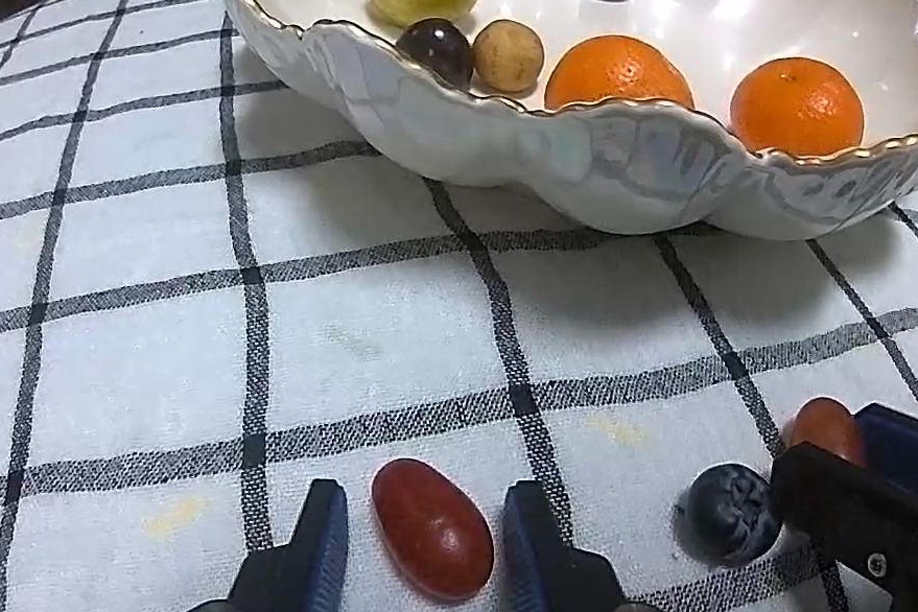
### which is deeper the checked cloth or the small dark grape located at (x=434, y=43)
The small dark grape.

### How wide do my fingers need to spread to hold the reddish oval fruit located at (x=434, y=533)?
Roughly 1.8 centimetres.

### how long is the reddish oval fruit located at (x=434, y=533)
Roughly 3.0 centimetres.

